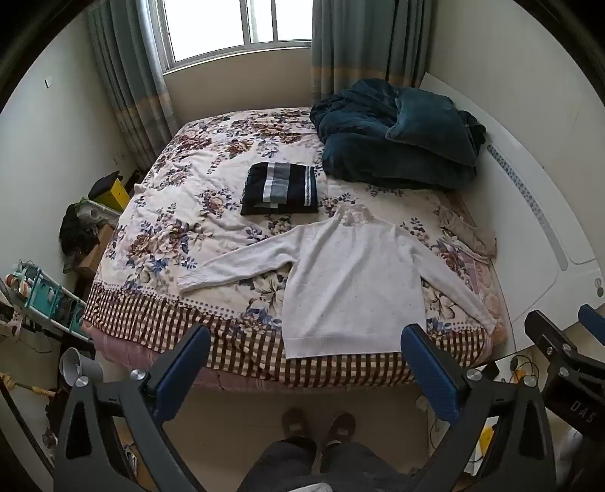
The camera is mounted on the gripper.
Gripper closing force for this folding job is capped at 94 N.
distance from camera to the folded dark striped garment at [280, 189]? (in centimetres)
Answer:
About 79.9 cm
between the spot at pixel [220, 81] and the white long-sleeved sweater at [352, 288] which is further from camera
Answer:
The spot at pixel [220, 81]
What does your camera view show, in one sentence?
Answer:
It shows a bedroom with a light sweater spread out on a floral-covered bed, seen past dark gripper arms with blue pads.
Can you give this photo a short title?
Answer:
Sweater laid out on a bed
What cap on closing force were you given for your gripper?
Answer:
94 N
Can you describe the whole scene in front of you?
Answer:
You are facing a bed with floral bedding, where a light long-sleeved sweater is spread flat near a folded dark striped garment and a heap of dark teal bedding. Curtains hang beside a bright window at the back, and assorted items stand along the left wall. Dark gripper arms with blue pads reach in at the bottom, and a person's legs and feet show between them.
